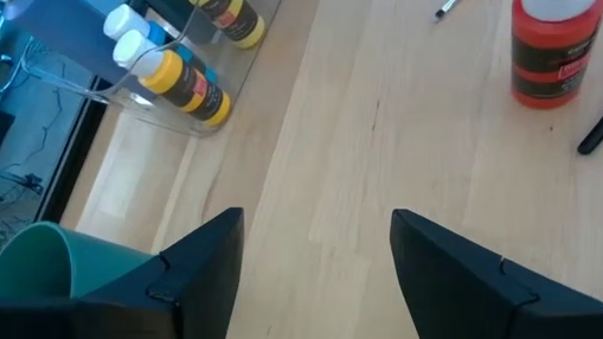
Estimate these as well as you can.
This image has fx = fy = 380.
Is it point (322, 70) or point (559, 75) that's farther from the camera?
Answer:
Point (322, 70)
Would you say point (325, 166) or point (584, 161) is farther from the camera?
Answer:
Point (325, 166)
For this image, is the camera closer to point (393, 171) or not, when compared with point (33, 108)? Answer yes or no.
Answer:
Yes
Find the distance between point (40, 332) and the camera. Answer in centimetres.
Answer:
3.5 cm
